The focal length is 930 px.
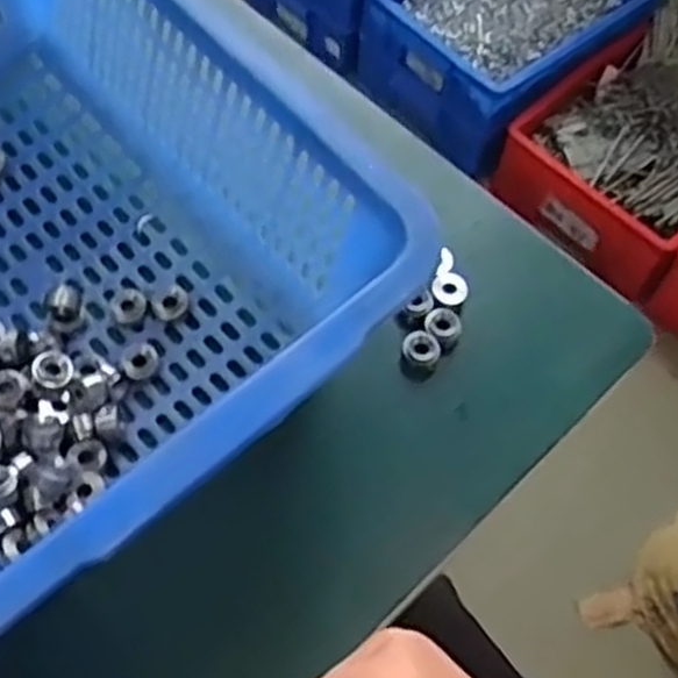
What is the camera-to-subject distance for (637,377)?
144.8cm

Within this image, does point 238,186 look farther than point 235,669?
Yes

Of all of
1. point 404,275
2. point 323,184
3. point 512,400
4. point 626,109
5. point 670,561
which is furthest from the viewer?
point 626,109

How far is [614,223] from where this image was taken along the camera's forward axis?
4.585 feet

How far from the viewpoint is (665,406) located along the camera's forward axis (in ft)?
4.73

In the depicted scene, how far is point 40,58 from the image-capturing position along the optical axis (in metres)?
0.56

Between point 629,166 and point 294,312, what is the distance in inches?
43.30

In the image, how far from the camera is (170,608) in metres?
0.46

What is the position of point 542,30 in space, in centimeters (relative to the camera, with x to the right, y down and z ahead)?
(34.2, -51.9, 155.3)

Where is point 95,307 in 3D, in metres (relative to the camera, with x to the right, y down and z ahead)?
(-0.134, -0.018, 0.510)

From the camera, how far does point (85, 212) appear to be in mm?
536

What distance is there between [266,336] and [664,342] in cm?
106.8

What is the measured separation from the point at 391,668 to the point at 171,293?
27.4 cm

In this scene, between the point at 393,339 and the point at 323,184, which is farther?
the point at 393,339

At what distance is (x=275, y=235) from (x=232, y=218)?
3.1cm

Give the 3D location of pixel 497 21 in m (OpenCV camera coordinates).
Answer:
(0.264, -0.530, 1.537)

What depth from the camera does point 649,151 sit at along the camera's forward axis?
4.824 ft

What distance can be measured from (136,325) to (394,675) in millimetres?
279

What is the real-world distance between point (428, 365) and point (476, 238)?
0.273 ft

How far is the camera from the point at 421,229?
1.325 ft

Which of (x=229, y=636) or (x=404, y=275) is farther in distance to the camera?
(x=229, y=636)

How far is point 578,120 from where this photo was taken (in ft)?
4.97

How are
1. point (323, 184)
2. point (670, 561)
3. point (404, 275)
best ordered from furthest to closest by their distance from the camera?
point (670, 561) → point (323, 184) → point (404, 275)
